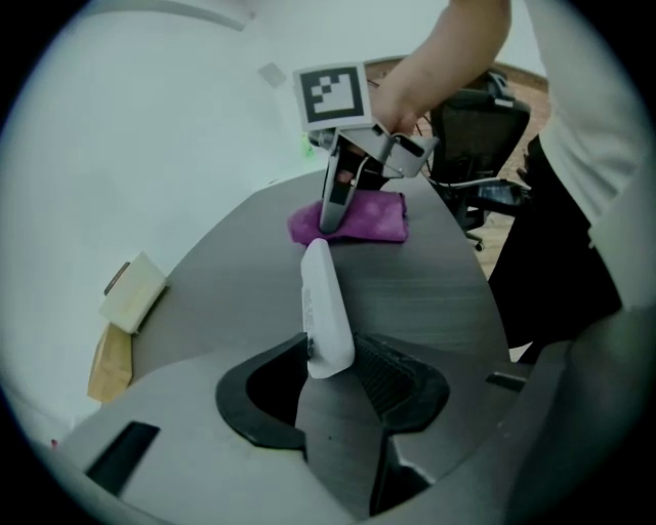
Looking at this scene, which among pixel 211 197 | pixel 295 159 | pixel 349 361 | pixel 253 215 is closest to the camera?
pixel 349 361

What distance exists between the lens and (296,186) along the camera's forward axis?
0.556 metres

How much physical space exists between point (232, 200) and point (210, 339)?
0.703 metres

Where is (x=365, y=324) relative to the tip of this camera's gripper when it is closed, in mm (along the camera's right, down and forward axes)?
(23, 5, 21)

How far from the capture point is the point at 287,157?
99.4 centimetres

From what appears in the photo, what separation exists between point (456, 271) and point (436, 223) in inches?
3.48

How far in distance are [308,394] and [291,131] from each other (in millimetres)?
1497

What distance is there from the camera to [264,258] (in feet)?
0.843

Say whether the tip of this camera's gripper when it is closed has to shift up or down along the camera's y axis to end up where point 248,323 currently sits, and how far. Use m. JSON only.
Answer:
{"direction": "down", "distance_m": 0.025}

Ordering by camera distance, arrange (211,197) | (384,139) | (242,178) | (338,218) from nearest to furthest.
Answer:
(384,139), (338,218), (211,197), (242,178)

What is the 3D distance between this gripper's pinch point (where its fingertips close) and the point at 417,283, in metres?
0.090

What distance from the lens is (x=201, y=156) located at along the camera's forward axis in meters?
0.478

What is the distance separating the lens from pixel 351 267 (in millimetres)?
185

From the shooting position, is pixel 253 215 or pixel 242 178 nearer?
pixel 253 215

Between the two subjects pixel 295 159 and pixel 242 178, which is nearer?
pixel 242 178

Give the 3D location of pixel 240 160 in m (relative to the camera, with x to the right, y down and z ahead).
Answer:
(-0.476, -0.524, 0.665)

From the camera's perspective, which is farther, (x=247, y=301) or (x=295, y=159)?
(x=295, y=159)

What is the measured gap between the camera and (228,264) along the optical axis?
0.951ft

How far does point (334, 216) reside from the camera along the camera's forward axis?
188mm

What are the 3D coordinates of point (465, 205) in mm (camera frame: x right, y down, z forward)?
(636, -256, 571)

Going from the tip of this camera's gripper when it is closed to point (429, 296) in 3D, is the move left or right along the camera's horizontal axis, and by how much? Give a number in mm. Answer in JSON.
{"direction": "right", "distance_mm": 84}

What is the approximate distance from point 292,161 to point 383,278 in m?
1.227

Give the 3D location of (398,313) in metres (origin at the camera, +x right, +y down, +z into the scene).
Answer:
(0.060, 0.048, 0.128)

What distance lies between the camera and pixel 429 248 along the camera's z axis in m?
0.166

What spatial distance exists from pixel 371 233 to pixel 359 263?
0.149 feet

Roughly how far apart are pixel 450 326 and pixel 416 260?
7.9 centimetres

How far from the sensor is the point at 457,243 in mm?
157
